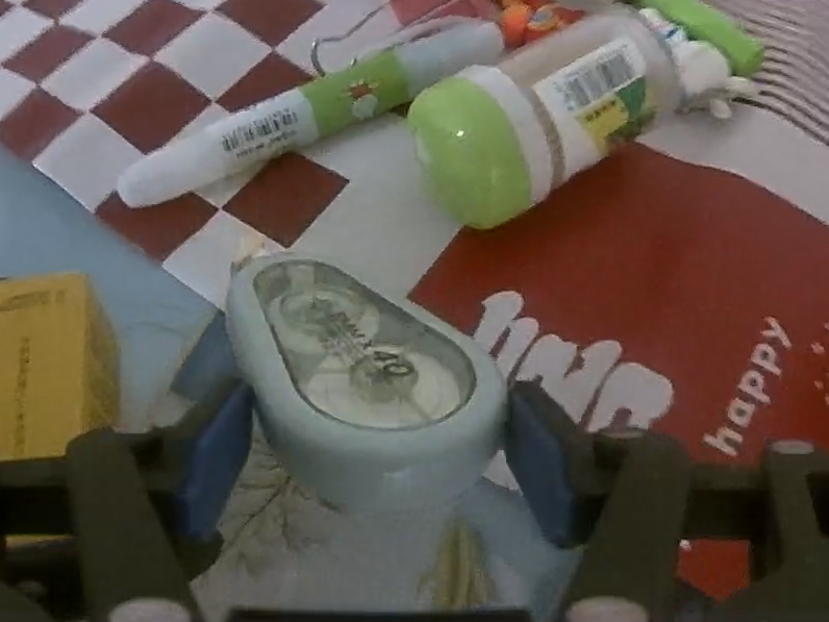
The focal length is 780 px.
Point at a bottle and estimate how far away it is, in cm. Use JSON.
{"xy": [499, 137], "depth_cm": 21.5}
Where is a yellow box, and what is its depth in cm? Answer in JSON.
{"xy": [42, 357], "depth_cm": 15.6}
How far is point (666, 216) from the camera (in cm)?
24.1
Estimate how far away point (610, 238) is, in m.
0.24
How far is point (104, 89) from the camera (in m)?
0.28
